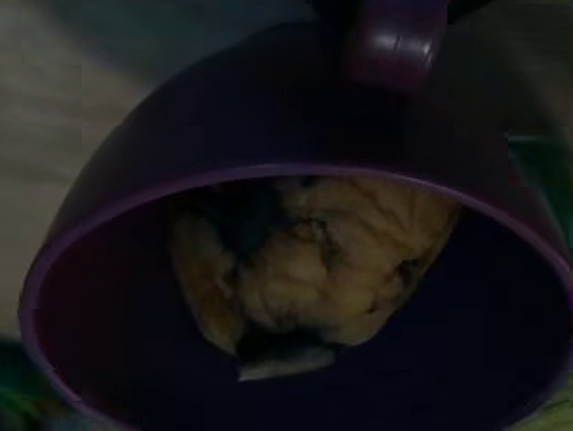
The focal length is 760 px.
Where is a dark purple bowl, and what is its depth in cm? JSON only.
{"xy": [398, 401], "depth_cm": 16.5}
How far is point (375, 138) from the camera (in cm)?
9.6
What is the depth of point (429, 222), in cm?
14.4
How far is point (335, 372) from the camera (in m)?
0.174
